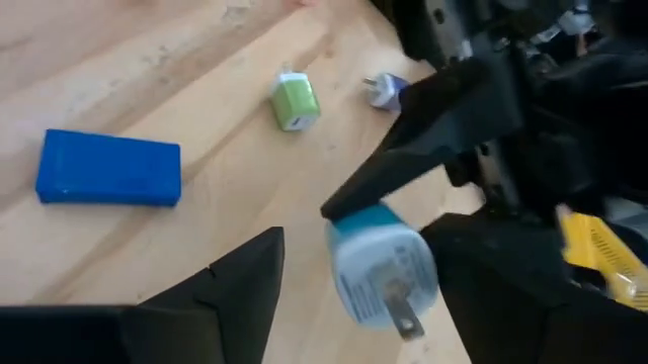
Planning a pinch grasp on the plain blue block: how wide is it, in centimeters? Reply in plain English.
Answer:
In reality, the plain blue block is 3.5 centimetres wide.
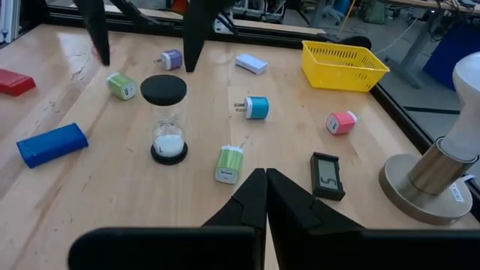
Planning a pinch grasp on the pink charger located at (342, 120): how wide is it, in centimeters? Reply in plain English.
Answer:
In reality, the pink charger located at (342, 120) is 3.1 centimetres wide.
